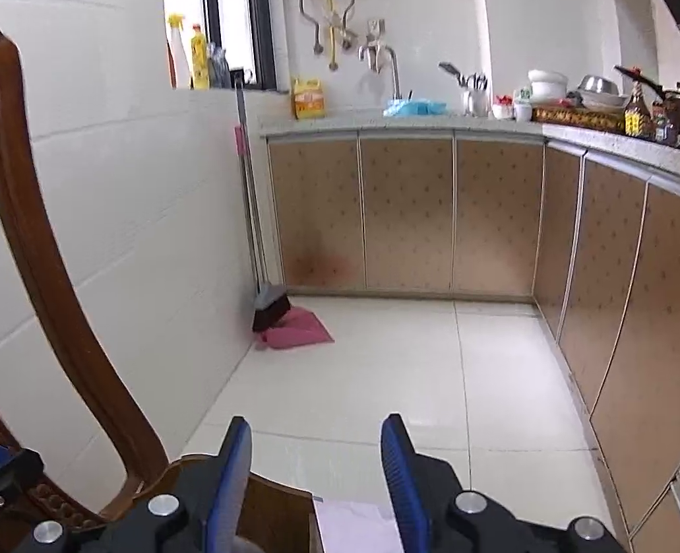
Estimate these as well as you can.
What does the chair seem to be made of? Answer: Dark brown wood
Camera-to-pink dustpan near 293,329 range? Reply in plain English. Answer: Around 1.53m.
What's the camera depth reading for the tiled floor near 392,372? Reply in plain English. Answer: 1.35m from the camera.
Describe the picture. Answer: A gripper's two blue-padded fingers point into a kitchen with a white floor, brown patterned cabinets, a cluttered counter, and a broom and pink dustpan by the left wall.
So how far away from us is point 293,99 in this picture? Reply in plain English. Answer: I'd estimate 2.01m.
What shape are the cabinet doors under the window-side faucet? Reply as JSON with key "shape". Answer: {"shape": "rectangular"}
